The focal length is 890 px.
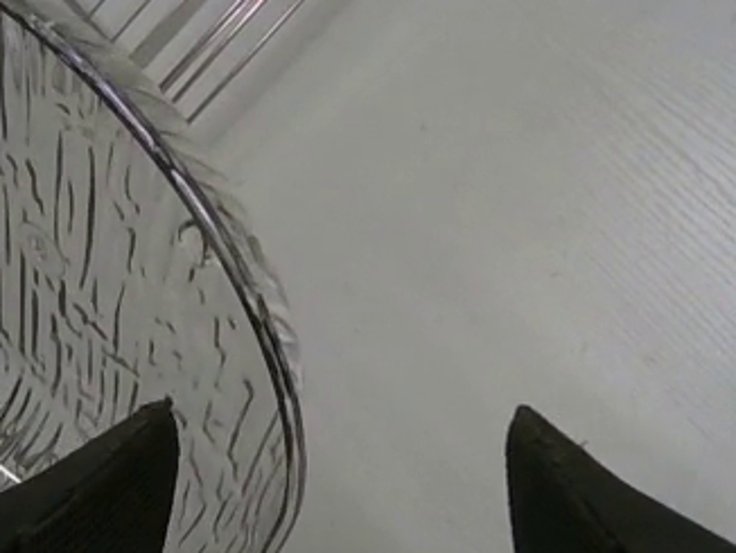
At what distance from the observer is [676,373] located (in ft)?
1.415

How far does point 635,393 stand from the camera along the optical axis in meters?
0.436

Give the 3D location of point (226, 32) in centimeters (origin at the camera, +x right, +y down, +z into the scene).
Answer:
(-9.0, -15.6, 57.6)

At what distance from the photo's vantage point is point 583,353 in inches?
17.73

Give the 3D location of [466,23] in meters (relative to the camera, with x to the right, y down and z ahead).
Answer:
(0.056, -0.145, 0.515)

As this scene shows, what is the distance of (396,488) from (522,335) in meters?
0.107

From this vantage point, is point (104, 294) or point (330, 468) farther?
point (330, 468)

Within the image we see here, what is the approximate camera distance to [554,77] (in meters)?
0.488

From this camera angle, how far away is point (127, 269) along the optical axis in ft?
0.589

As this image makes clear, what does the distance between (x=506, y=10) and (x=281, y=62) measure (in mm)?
142

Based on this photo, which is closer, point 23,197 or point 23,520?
point 23,520

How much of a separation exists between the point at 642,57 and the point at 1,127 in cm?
37.6

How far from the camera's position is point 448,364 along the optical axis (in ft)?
1.560

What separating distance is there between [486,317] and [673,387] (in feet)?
0.336

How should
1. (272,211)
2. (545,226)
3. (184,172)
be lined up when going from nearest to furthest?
(184,172) → (545,226) → (272,211)

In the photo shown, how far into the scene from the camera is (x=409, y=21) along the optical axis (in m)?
0.529

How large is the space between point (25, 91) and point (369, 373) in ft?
1.109

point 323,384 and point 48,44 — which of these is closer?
point 48,44

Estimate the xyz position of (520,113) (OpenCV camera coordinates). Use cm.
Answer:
(8.4, -8.9, 49.1)

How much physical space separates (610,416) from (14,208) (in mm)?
329

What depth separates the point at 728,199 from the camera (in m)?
0.440

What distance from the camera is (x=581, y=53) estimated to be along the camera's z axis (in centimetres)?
48.5

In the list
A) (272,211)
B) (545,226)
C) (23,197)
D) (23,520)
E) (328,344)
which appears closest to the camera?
(23,520)
